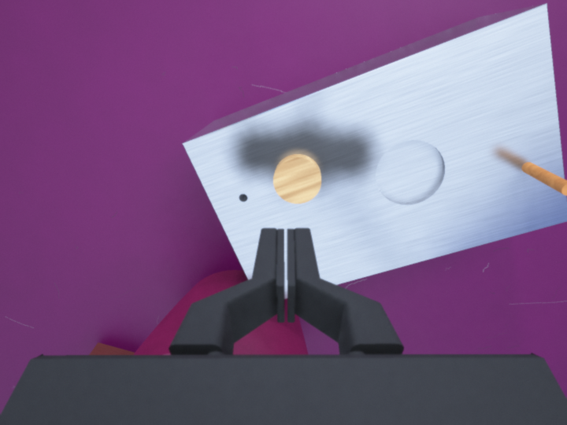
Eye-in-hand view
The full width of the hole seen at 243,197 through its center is 0.5 centimeters.
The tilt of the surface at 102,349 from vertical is 0°.
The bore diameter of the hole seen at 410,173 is 3.7 centimeters.
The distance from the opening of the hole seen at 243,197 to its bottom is 0.9 centimeters.
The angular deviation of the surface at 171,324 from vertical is 7°.
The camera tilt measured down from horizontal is 66°.
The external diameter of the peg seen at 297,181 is 2.6 centimeters.
